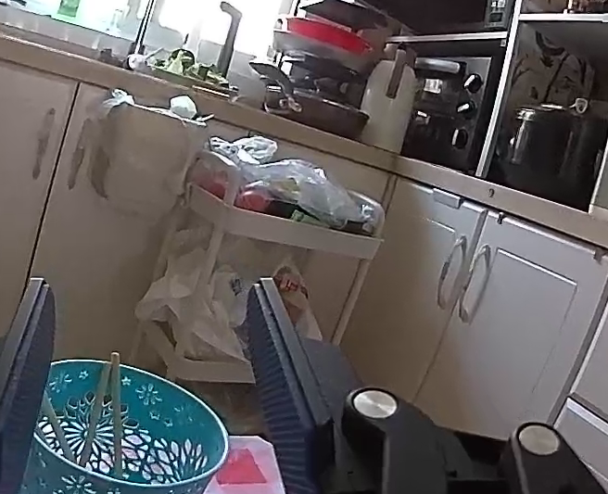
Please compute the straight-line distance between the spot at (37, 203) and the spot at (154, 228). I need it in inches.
About 9.8in.

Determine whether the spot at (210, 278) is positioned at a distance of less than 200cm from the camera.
Yes.

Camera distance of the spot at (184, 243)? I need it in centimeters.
About 107.6cm.

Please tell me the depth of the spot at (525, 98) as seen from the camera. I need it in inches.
About 53.5in.

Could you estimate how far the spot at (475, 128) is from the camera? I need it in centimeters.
About 136.3cm.

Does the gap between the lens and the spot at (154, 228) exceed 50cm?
Yes.

